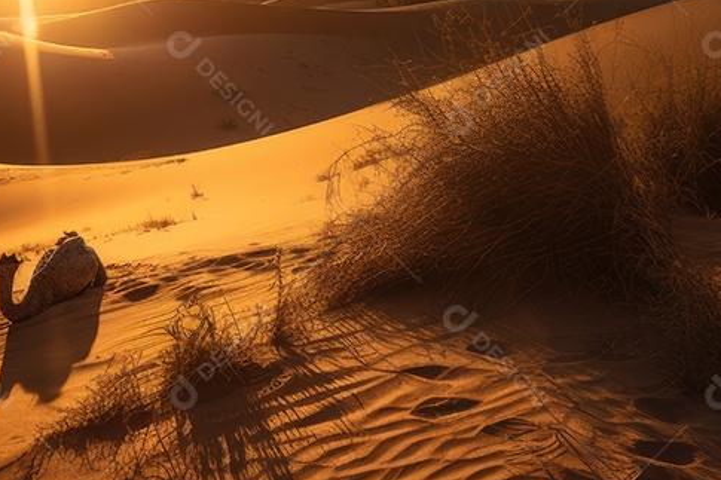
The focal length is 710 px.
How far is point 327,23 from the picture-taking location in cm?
3065

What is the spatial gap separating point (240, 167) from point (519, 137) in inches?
342

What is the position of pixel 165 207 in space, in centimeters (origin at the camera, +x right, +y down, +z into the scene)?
(-266, -46, 961)

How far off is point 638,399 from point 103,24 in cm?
3386

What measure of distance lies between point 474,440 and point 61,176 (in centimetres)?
1207

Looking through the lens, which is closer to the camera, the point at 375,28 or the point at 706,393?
the point at 706,393

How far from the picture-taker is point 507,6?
92.4 feet

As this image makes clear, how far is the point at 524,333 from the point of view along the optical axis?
3669 millimetres

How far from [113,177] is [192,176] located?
1678mm

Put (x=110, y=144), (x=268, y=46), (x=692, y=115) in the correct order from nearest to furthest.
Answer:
(x=692, y=115) < (x=110, y=144) < (x=268, y=46)

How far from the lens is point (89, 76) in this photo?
22.8 meters

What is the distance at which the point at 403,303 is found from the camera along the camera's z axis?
4.19 meters

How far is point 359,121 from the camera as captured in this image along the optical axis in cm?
1348

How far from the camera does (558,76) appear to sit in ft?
14.0

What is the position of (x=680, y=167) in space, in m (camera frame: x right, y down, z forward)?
(2.83, -0.65, 6.24)

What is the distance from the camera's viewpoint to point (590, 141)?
3980mm

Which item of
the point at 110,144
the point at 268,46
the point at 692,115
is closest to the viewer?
the point at 692,115

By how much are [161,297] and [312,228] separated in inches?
71.9

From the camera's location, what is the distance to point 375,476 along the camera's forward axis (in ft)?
8.69

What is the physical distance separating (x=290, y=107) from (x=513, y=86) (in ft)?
64.1

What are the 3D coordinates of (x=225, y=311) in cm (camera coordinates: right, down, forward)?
(-84, 44, 442)

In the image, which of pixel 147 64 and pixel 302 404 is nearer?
pixel 302 404

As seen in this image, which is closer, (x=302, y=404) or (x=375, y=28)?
(x=302, y=404)
